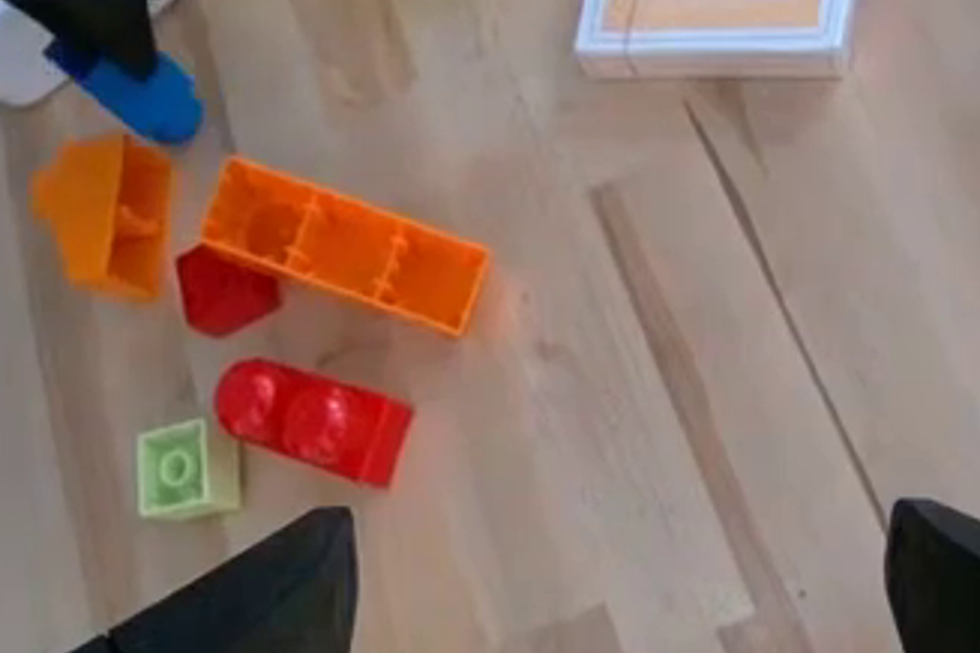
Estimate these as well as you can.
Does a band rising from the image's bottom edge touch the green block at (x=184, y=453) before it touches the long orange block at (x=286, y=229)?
yes

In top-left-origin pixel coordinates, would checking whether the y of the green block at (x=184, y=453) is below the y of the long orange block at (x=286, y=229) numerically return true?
no

